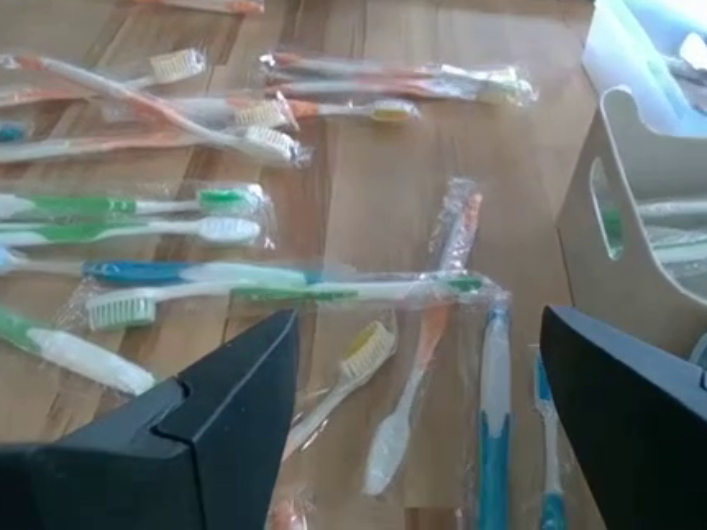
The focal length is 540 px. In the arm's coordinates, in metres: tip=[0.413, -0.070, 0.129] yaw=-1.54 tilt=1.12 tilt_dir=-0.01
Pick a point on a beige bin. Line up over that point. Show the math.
Beige bin: pixel (655, 166)
Spot straight below the gripper: (374, 518)
Offset right in the image ≈ 0.153 m
Offset up in the image ≈ 0.173 m
Image right, in the arm's axes = (cos(yaw), sin(yaw)) = (cos(-1.54), sin(-1.54)) = (0.031, -1.000)
Image up, in the arm's axes = (-sin(yaw), cos(yaw)) = (1.000, 0.031)
Move = offset right · image right + offset up · image up = 0.153 · (0.031, -1.000) + 0.173 · (1.000, 0.031) = (0.178, -0.148) m
Target = tip + move = (0.413, -0.070) + (0.178, -0.148) = (0.591, -0.218) m
Length of the move = √(0.178² + (-0.148)²) = 0.231 m
Lined up already (within 0.02 m)? 0.231 ≥ 0.02, so no
